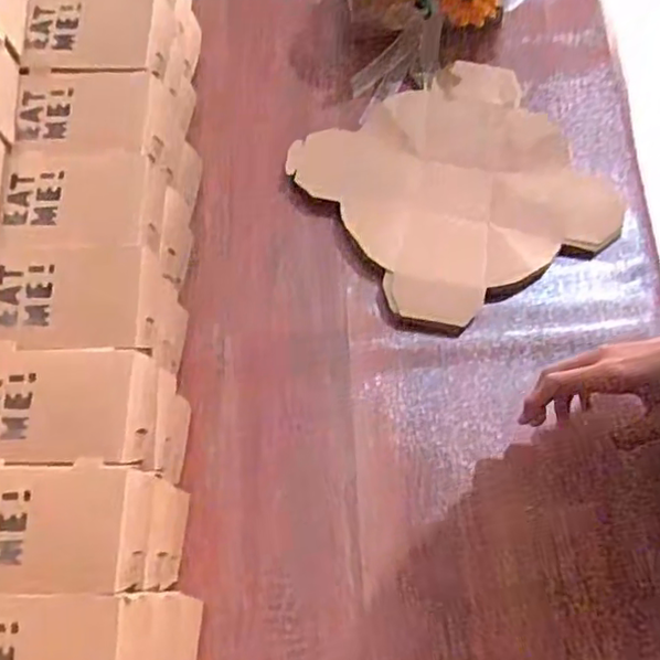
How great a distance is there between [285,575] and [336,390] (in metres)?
0.191

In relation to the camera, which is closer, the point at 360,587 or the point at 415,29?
the point at 360,587

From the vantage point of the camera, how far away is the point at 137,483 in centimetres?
54.0

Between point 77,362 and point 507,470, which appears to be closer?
point 77,362

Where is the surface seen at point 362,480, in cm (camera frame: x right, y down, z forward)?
(3.3, 15.1, 69.9)

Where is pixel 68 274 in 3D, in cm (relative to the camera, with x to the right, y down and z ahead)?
(-22.2, -4.7, 59.4)

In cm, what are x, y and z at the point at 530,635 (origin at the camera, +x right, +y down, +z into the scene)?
(18.1, 27.6, 63.2)

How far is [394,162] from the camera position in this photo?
77.5 cm

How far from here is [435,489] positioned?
0.689 m

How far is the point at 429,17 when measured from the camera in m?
0.756

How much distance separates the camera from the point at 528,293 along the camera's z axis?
730 mm

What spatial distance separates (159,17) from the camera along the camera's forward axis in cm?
71.3

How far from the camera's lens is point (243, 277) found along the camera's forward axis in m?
0.785

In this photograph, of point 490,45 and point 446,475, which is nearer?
point 446,475

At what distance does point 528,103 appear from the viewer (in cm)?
80.6

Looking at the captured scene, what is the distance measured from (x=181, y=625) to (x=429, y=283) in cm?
40.1

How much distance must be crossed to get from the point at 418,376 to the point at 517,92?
35.2 cm

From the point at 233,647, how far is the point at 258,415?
217 millimetres

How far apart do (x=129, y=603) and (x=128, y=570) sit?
0.94 inches

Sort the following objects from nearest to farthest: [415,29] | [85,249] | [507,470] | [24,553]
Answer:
[24,553], [85,249], [507,470], [415,29]

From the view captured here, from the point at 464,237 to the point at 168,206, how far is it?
1.018 feet

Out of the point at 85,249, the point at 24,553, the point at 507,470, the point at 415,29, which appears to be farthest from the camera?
the point at 415,29

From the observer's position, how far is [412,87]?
837 mm
